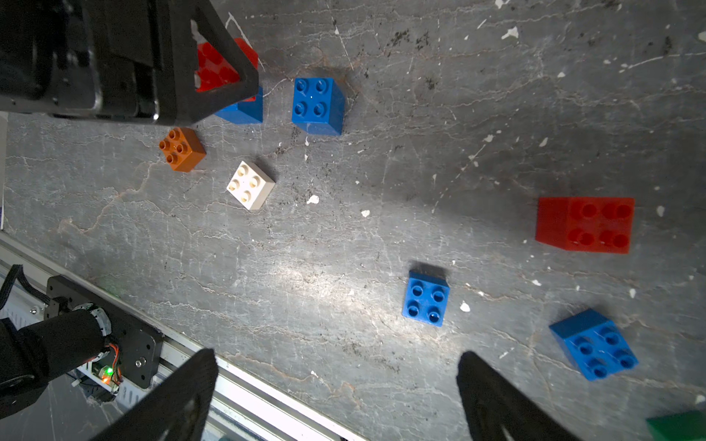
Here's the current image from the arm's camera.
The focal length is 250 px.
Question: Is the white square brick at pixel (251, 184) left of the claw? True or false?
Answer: True

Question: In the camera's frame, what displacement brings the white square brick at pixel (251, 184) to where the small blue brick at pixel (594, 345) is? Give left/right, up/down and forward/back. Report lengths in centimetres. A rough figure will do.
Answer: Right 26cm, then down 11cm, then back 6cm

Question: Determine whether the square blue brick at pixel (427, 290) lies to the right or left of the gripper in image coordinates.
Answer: Right

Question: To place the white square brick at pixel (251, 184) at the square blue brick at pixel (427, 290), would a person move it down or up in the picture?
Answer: Down

